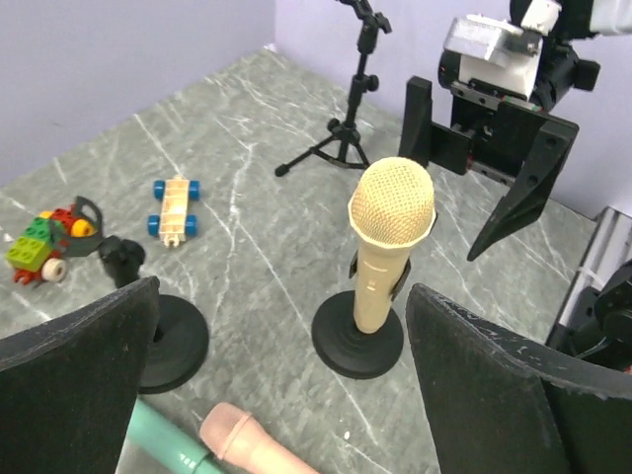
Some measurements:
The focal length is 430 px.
For the spot at (x=64, y=434) versus the spot at (x=424, y=261), the deeper object is the spot at (x=424, y=261).
Between the spot at (x=300, y=173) and the spot at (x=198, y=370), the object deeper in the scene is the spot at (x=300, y=173).
Seen from the camera, the spot at (x=548, y=394) lies at a depth of 2.6 inches.
Measured from the camera, the spot at (x=266, y=161) is 26.7 inches away.
From the viewpoint of this photo, the spot at (x=300, y=93) is 31.6 inches away.
The actual distance between the spot at (x=300, y=93) and the spot at (x=198, y=370) is close to 21.5 inches.
The estimated distance from the spot at (x=424, y=261) to the spot at (x=64, y=434) is 21.6 inches.
